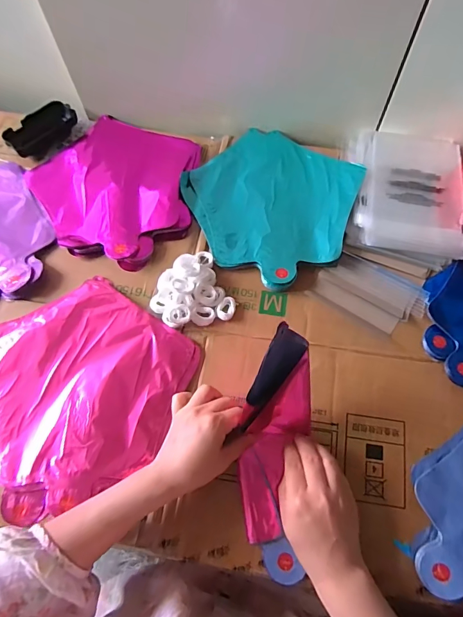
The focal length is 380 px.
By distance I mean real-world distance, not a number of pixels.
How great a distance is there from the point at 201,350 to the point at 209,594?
0.303m

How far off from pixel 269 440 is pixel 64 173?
1.591ft

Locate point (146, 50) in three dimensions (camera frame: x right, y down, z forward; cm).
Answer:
(-12.1, -36.6, 56.9)

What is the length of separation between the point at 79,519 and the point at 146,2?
0.622 metres

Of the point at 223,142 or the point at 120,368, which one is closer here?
the point at 120,368

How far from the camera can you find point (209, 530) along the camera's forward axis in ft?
1.287

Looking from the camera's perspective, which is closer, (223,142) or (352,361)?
(352,361)

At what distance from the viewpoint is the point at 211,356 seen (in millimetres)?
463

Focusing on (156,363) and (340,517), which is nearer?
(340,517)

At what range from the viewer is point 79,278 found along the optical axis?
0.516 metres

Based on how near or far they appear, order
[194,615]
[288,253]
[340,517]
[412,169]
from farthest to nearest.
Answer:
[412,169] → [288,253] → [194,615] → [340,517]

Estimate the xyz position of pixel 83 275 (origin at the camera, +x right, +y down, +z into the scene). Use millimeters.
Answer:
(-197, -43, 518)

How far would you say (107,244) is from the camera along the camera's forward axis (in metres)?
0.516

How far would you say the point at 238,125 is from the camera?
64.5 centimetres

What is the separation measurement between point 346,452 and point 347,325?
0.495ft

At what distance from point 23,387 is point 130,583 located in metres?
0.260

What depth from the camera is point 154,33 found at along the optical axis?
55.9cm

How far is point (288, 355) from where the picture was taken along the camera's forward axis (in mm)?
375

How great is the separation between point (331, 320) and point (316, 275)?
63 millimetres

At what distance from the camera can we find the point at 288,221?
0.533m

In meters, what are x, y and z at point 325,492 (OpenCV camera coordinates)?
(0.089, 0.175, 0.356)

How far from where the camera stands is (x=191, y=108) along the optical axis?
0.631m

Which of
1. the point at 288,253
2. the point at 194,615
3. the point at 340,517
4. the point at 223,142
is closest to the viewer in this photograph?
the point at 340,517
